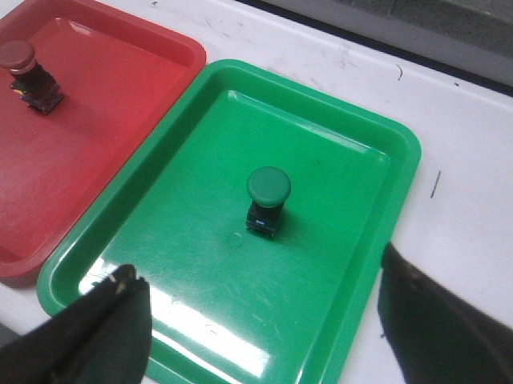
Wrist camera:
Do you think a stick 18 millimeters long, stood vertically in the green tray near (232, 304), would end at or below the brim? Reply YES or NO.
YES
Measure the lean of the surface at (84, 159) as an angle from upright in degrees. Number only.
89
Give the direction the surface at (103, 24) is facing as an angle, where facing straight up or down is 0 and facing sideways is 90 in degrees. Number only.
71
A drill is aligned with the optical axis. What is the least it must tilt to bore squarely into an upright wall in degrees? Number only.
61
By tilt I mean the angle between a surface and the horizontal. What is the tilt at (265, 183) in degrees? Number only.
2
